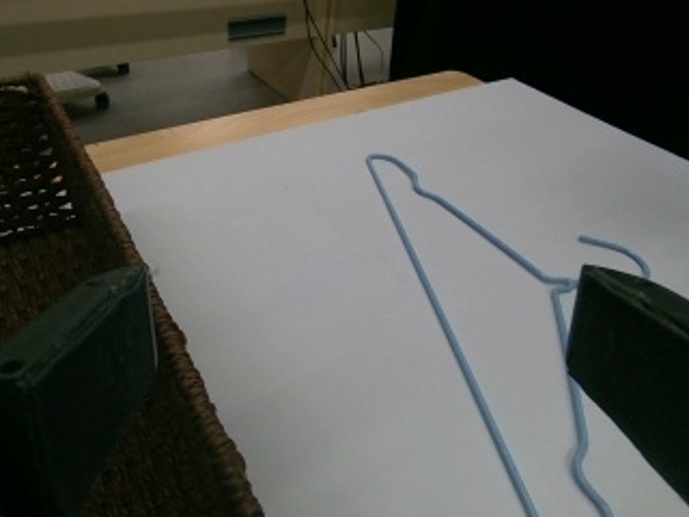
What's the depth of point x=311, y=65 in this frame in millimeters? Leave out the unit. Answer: 1707
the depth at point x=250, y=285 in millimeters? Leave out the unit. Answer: 333
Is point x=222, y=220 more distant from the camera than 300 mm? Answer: Yes.
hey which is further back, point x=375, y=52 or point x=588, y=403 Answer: point x=375, y=52
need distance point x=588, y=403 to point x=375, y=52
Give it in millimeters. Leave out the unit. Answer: 2053
